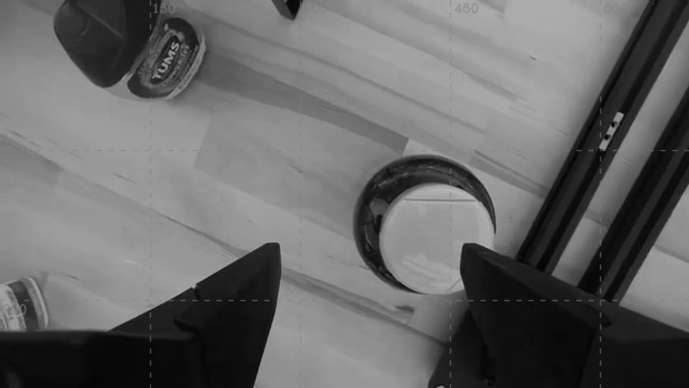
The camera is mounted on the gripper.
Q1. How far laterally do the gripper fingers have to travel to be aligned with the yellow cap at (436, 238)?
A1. right by 2.9 cm

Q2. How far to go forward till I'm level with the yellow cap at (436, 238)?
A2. 3.4 cm

